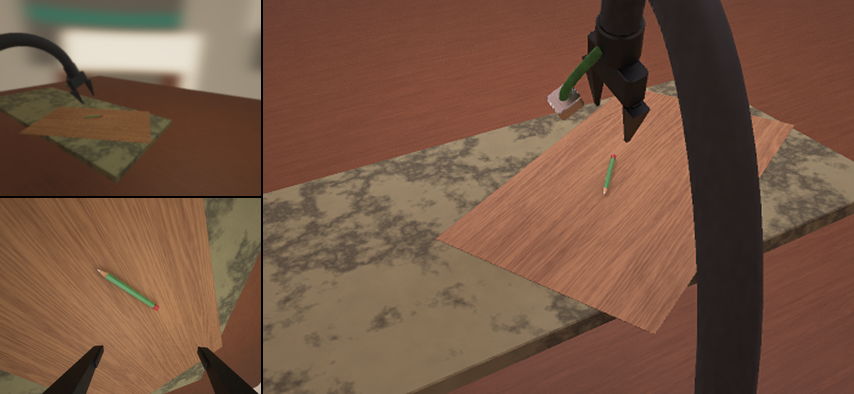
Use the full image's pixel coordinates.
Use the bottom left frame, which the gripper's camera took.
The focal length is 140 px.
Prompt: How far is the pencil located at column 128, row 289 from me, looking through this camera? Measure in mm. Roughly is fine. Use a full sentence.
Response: The distance from the camera to the pencil located at column 128, row 289 is 205 millimeters.

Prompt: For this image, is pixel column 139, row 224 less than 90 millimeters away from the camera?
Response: no

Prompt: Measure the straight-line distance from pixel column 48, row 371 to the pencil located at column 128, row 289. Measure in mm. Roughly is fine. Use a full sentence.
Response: Between pixel column 48, row 371 and the pencil located at column 128, row 289, the distance is 198 millimeters.

